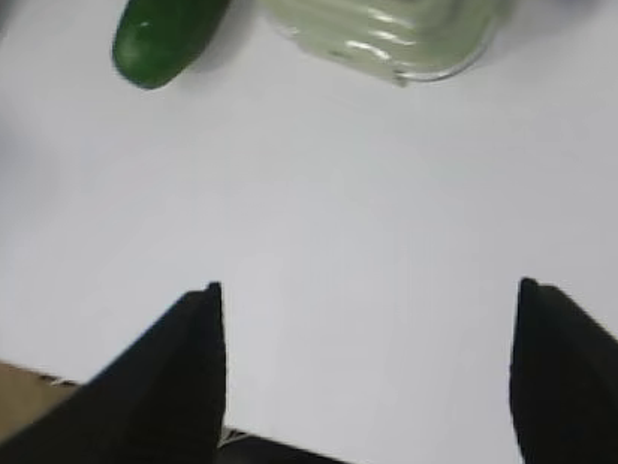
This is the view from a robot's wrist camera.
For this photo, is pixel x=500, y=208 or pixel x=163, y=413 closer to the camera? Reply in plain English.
Going with pixel x=163, y=413.

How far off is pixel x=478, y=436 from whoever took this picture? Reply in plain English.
Around 0.297 metres.

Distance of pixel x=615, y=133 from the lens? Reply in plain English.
Roughly 0.282 metres.

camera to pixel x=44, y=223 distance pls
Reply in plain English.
Somewhere near 0.389 metres.

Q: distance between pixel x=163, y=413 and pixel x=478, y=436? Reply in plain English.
Roughly 0.229 metres.

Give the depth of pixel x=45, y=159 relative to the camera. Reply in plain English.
It's roughly 0.391 metres from the lens.

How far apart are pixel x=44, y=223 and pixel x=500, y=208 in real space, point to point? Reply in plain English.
Around 0.231 metres.

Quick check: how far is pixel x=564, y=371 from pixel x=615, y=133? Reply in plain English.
Close to 0.216 metres.

